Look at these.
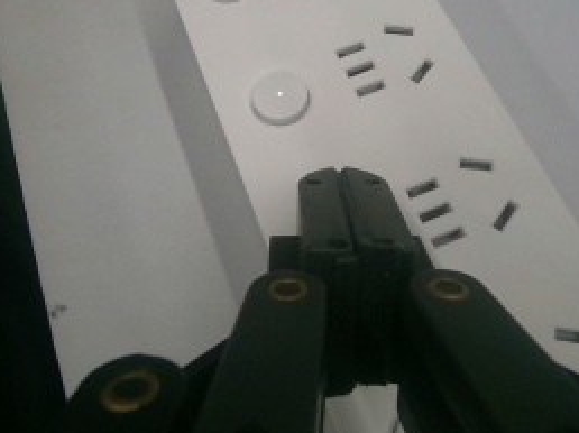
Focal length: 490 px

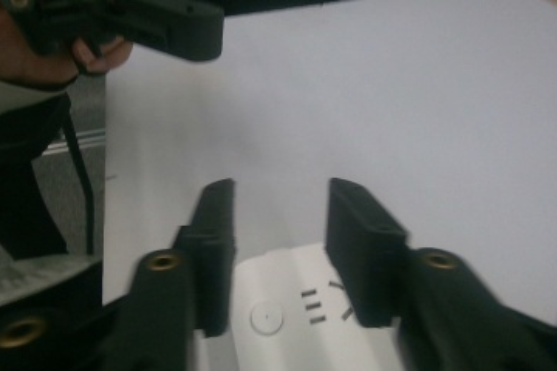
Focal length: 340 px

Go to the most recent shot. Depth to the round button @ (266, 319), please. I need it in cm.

15.3 cm

